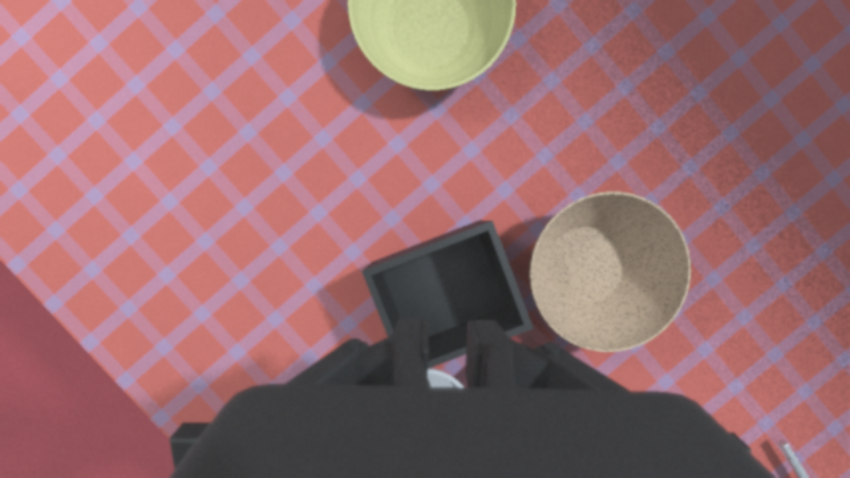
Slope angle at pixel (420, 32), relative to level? roughly 0 degrees
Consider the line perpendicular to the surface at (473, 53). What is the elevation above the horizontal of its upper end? roughly 47 degrees
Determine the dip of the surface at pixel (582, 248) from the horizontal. roughly 0 degrees
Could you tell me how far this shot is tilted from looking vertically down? roughly 3 degrees
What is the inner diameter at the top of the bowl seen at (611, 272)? roughly 4 in
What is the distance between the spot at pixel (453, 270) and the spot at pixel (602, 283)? roughly 4 in
